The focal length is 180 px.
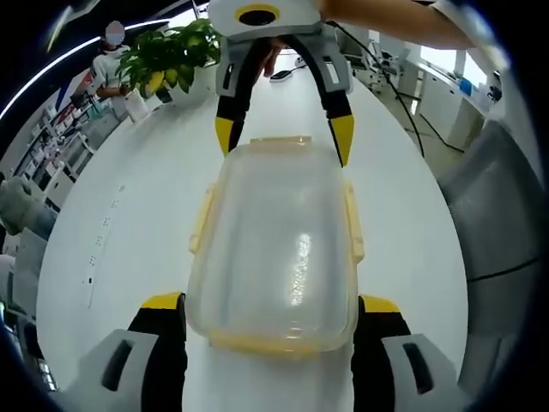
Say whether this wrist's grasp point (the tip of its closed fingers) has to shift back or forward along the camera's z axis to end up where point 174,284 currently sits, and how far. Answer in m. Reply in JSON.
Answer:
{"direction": "forward", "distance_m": 0.052}

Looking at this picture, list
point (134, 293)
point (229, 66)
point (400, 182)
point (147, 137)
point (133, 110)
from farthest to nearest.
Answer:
1. point (133, 110)
2. point (147, 137)
3. point (400, 182)
4. point (134, 293)
5. point (229, 66)

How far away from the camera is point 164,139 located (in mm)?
372

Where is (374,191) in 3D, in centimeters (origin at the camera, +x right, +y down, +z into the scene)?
(13.4, -2.7, 20.8)

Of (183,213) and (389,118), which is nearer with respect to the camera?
(183,213)

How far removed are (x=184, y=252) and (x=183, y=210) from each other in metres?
0.065

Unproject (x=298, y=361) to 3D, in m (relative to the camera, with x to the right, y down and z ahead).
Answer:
(0.025, 0.134, 0.121)

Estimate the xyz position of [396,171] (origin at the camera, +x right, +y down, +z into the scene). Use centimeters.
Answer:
(19.0, -6.2, 22.2)

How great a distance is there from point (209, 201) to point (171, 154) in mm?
270

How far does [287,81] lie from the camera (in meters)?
0.471

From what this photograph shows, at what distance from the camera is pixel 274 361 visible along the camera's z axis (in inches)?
4.87

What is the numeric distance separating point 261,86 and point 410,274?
1.949 ft

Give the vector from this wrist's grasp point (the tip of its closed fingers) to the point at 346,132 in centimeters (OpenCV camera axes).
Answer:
(6.6, -11.7, 0.7)

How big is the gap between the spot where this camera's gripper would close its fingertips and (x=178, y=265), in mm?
125

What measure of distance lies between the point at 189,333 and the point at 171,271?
3.01 inches

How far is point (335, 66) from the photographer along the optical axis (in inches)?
3.98

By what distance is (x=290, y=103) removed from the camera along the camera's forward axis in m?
0.368

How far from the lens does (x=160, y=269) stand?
0.617 ft

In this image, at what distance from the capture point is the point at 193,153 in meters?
0.307

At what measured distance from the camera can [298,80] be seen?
0.476 m

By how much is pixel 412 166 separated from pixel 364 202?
0.437 feet

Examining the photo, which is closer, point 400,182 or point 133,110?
point 400,182

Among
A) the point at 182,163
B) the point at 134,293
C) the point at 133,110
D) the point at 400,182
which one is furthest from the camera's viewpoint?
the point at 133,110

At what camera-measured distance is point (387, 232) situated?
0.578 feet

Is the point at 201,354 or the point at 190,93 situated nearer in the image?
the point at 201,354

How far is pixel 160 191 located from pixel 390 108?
9.078 feet

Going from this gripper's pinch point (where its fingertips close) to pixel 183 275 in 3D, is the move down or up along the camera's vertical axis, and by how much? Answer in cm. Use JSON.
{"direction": "down", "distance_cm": 2.1}
